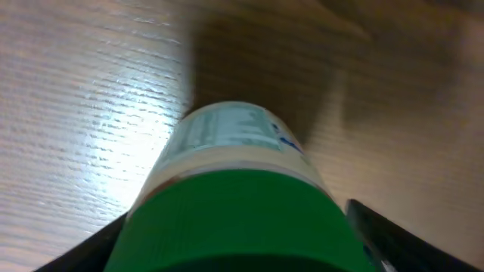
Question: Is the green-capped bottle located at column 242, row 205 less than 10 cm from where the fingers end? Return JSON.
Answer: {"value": true}

